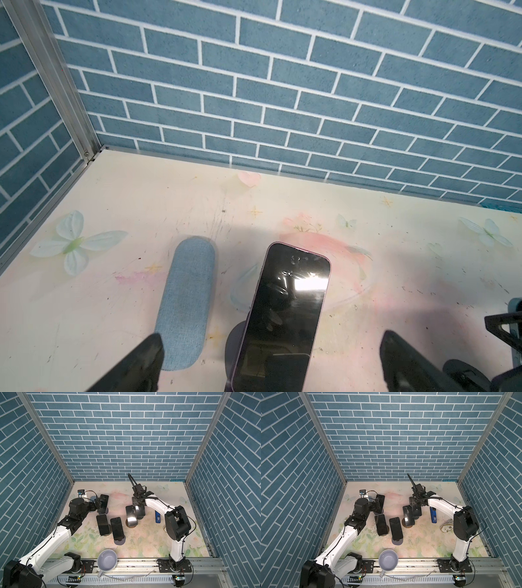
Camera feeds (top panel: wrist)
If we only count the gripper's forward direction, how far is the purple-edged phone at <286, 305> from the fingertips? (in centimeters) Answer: about 10.2 centimeters
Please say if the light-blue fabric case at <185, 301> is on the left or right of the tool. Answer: left
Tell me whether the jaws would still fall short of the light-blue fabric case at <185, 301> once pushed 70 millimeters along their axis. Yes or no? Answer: yes
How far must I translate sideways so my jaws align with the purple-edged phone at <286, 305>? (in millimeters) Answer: right: 20 millimeters
